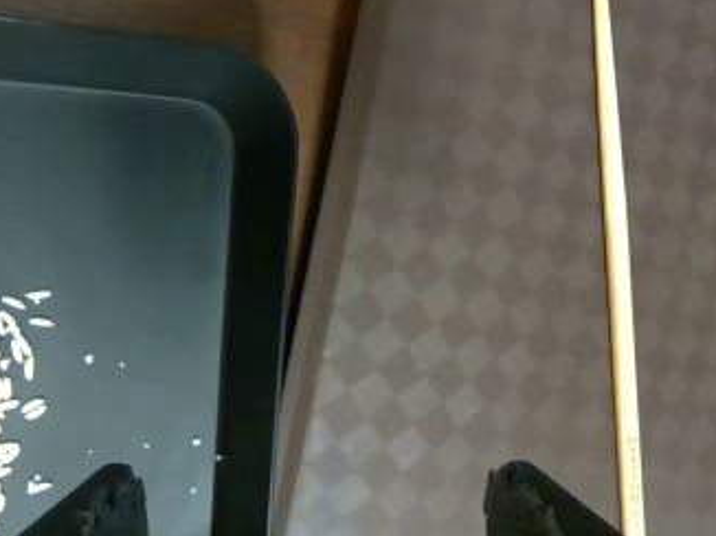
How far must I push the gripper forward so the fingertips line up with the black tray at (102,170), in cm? 13.0 cm forward.
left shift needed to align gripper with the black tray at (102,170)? yes
